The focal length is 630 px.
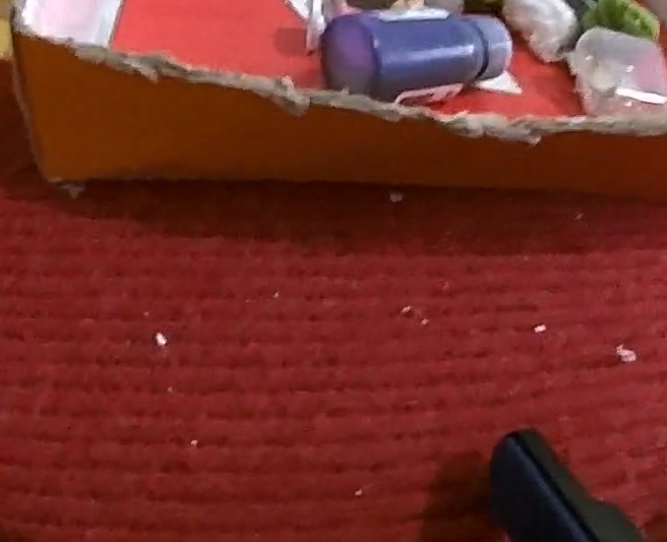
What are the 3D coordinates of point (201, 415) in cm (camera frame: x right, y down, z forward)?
(-2.5, 2.8, 11.7)

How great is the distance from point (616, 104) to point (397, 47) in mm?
83

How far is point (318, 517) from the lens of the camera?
0.357ft

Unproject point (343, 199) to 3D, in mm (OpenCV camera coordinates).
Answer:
(3, -18, 159)

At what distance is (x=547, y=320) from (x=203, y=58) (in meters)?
0.125

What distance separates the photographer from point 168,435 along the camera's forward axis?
0.372ft

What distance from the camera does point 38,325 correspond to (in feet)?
0.402

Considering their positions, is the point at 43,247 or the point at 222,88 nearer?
the point at 222,88

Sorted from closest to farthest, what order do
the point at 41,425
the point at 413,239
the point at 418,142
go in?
the point at 41,425
the point at 418,142
the point at 413,239

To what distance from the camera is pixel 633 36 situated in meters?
0.191

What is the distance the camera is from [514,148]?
0.134 metres

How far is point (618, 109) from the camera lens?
18.6 cm

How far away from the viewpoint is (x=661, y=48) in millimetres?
248

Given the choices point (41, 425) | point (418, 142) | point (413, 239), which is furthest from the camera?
point (413, 239)

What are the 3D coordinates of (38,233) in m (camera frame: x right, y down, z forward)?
(-0.071, -0.009, 0.137)

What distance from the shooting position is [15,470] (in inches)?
4.04

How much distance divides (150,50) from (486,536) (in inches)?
6.46

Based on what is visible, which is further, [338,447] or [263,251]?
[263,251]

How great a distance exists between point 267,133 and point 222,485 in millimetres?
70

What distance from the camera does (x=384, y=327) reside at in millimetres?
137

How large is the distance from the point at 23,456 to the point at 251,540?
0.046 meters

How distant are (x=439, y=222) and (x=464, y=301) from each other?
0.081ft

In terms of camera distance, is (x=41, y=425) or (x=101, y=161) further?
(x=101, y=161)
